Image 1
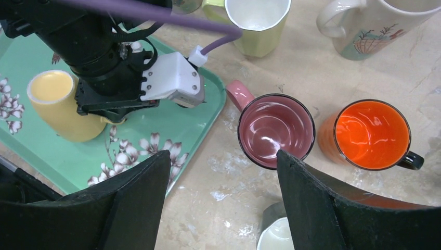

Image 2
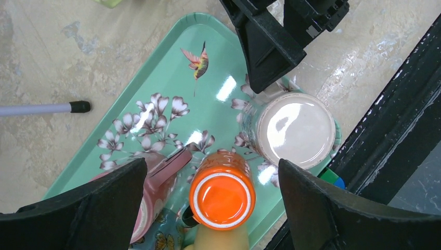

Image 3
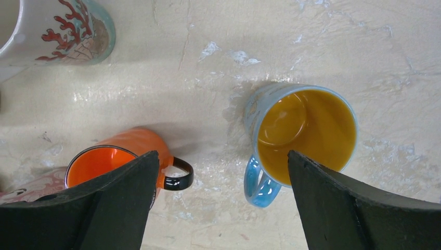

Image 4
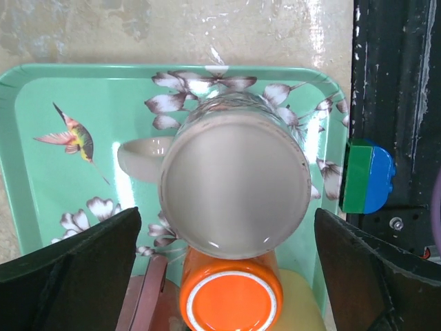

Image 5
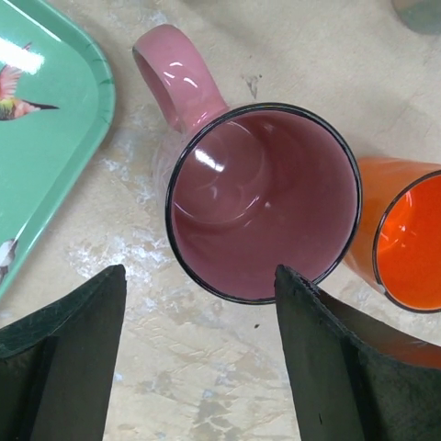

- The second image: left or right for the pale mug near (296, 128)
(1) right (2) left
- 1
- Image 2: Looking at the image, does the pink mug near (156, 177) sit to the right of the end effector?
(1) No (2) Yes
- 1
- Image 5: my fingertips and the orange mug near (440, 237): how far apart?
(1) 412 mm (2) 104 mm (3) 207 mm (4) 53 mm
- 3
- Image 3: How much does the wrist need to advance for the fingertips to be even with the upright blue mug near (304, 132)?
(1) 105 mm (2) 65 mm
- 1
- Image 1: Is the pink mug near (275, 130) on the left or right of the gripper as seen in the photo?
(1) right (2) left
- 1
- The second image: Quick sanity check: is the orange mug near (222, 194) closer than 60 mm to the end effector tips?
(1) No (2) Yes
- 1
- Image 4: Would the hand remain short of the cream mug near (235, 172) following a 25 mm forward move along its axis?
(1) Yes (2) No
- 2
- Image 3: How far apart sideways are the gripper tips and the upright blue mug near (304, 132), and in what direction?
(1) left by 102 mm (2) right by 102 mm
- 2
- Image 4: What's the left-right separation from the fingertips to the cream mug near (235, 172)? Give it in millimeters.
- right by 5 mm
